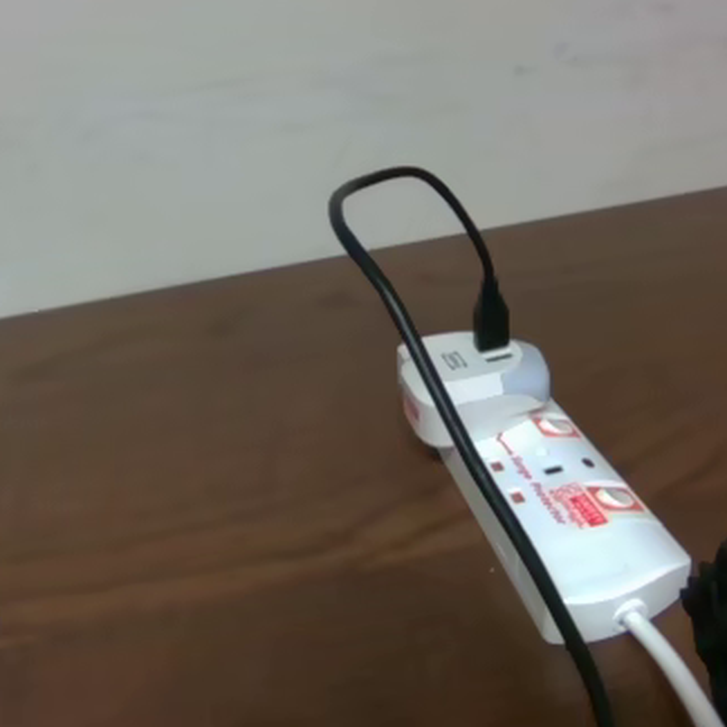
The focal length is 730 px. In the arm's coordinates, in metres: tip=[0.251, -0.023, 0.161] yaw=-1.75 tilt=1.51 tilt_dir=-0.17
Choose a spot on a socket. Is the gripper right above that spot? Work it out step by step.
Socket: at (573, 503)
Spot straight below the gripper: below the image
Offset right in the image ≈ 0.089 m
Offset up in the image ≈ 0.175 m
Image right, in the arm's axes = (cos(yaw), sin(yaw)) = (cos(-1.75), sin(-1.75)) = (-0.178, -0.984)
Image up, in the arm's axes = (-sin(yaw), cos(yaw)) = (0.984, -0.178)
Move = offset right * image right + offset up * image up = 0.089 * (-0.178, -0.984) + 0.175 * (0.984, -0.178) = (0.156, -0.119) m
New position = tip + move = (0.251, -0.023) + (0.156, -0.119) = (0.407, -0.142) m
Distance to move = sqrt(0.156^2 + (-0.119)^2) = 0.196 m
Lined up (within 0.02 m)? 0.196 >= 0.02, so no
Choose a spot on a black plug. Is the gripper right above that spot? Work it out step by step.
Black plug: at (492, 319)
Spot straight below the gripper: below the image
Offset right in the image ≈ 0.072 m
Offset up in the image ≈ 0.257 m
Image right, in the arm's axes = (cos(yaw), sin(yaw)) = (cos(-1.75), sin(-1.75)) = (-0.178, -0.984)
Image up, in the arm's axes = (-sin(yaw), cos(yaw)) = (0.984, -0.178)
Move = offset right * image right + offset up * image up = 0.072 * (-0.178, -0.984) + 0.257 * (0.984, -0.178) = (0.240, -0.117) m
New position = tip + move = (0.251, -0.023) + (0.240, -0.117) = (0.491, -0.140) m
Distance to move = sqrt(0.240^2 + (-0.117)^2) = 0.267 m
Lined up (within 0.02 m)? 0.267 >= 0.02, so no
